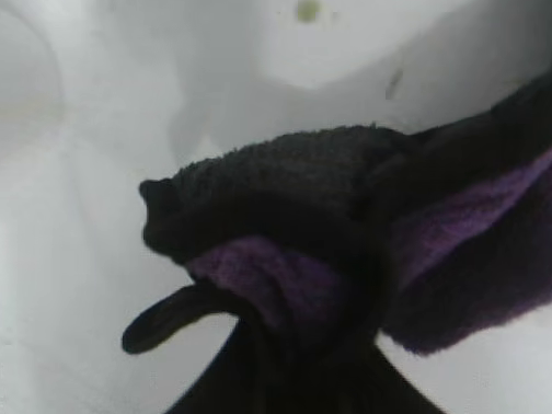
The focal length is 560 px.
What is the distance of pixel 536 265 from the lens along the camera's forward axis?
13.9 cm

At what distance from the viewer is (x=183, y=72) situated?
173 millimetres

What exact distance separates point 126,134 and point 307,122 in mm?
59

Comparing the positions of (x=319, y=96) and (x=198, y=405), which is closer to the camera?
(x=198, y=405)

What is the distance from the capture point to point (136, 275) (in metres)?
0.183

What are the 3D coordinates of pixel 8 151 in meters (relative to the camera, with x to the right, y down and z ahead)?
(-0.080, -0.017, 0.170)

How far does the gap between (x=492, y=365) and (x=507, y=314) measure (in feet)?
0.058

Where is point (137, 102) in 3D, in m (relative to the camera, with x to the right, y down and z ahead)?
(-0.044, -0.033, 0.178)

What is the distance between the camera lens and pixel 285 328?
98 millimetres

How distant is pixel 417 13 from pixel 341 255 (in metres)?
0.083

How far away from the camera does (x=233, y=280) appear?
0.330 ft

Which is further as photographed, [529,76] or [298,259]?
[529,76]

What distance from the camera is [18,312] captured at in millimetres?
196

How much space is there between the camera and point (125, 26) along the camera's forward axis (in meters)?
0.177

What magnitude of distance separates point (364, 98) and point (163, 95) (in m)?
0.063

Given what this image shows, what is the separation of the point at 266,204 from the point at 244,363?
29mm

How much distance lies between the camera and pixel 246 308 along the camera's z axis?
101 mm

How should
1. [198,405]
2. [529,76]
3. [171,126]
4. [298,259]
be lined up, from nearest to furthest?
[198,405], [298,259], [529,76], [171,126]

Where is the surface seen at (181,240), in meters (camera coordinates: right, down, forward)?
(-0.018, 0.006, 0.107)

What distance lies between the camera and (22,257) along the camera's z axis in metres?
0.194

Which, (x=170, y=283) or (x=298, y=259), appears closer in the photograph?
(x=298, y=259)

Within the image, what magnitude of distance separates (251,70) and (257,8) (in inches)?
0.71

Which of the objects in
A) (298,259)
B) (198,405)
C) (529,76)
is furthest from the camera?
(529,76)
